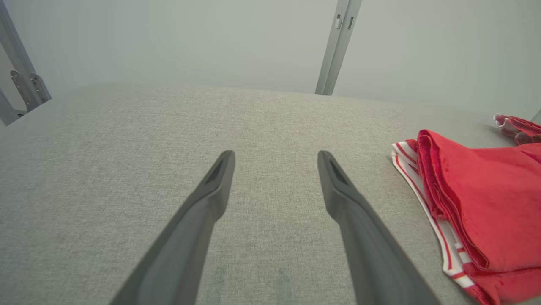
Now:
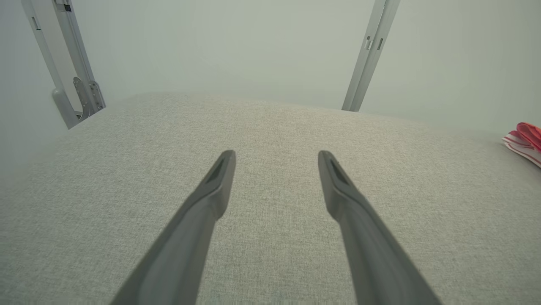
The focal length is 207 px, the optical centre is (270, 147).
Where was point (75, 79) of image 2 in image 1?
[13, 73]
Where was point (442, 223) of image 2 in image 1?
[420, 211]
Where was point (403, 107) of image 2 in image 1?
[375, 88]
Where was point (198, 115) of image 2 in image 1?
[150, 108]
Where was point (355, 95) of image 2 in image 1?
[328, 77]
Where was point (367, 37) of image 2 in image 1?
[338, 16]
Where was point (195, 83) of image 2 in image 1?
[153, 71]
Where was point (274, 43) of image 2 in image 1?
[238, 23]
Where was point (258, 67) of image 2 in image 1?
[223, 51]
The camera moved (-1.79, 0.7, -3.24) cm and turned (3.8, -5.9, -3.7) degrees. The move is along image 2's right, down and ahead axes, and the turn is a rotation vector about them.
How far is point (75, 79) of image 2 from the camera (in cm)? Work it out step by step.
In image 1: (13, 73)
Lens distortion: too large to triangulate
Depth by eye ≈ 65.9 cm
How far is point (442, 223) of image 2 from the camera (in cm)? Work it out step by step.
In image 1: (420, 211)
Lens distortion: small
With the camera's turn undone = (420, 211) rotated by (-3.8, 5.9, 3.7) degrees = (454, 244)
Disparity in y = 244 - 223 = 21 px
Pixels from centre = 244 - 147 = 97 px
Depth = (focal length · move down - pixels from centre · move ahead) / disparity = (207 · 0.7 - 97 · (-3.24)) / 21 = (144.9 - (-314.28)) / 21 = 459.18 / 21 = 21.9 cm
